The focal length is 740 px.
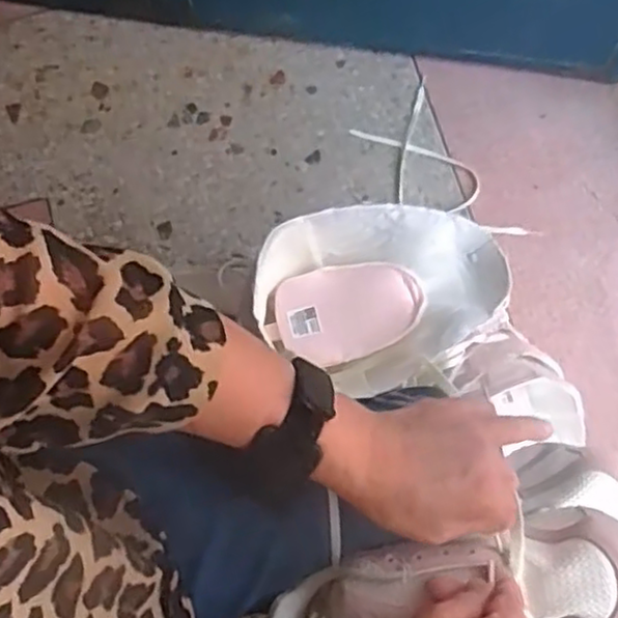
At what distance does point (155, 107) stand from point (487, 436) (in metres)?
0.822

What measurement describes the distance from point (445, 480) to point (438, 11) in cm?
78.5

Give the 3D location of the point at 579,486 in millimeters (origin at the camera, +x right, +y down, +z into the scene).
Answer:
(200, 132, 531)

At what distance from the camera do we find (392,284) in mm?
637

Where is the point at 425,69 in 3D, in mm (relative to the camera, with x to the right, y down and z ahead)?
(172, -351, 1085)

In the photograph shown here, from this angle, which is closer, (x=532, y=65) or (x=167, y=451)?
(x=167, y=451)

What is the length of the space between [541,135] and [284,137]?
37.1cm

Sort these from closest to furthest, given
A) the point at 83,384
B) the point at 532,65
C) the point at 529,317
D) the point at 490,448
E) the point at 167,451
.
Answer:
the point at 83,384, the point at 490,448, the point at 167,451, the point at 529,317, the point at 532,65

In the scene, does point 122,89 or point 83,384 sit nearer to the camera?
point 83,384

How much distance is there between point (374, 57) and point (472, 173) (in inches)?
9.01

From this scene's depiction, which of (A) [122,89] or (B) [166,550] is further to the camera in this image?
(A) [122,89]

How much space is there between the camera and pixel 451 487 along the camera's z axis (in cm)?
38.8

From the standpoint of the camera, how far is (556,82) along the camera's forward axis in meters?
1.078

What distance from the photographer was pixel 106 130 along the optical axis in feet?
3.558

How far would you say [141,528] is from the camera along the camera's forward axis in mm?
444

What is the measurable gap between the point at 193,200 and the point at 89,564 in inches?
29.50

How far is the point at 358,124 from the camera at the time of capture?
3.486ft

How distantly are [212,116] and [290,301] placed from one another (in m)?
0.531

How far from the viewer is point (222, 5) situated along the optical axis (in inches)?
42.92

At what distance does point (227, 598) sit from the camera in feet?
1.586

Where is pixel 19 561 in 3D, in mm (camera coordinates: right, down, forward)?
(-111, 97, 286)

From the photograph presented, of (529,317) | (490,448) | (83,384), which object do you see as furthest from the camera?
(529,317)

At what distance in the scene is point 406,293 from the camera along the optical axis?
2.080 feet
